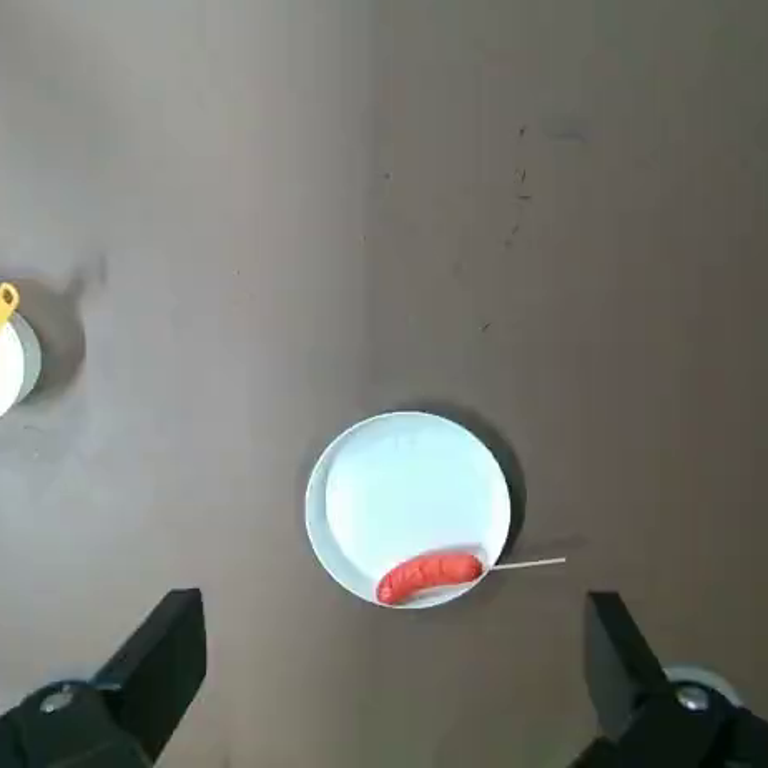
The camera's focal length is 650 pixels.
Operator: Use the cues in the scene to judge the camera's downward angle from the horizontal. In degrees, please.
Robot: around 81 deg
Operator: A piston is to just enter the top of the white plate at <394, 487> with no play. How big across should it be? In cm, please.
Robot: around 17.1 cm
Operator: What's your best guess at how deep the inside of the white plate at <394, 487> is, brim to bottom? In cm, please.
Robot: around 1.2 cm
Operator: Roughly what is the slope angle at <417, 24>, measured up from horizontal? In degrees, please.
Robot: around 0 deg
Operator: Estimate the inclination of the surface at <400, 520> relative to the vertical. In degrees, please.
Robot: around 90 deg
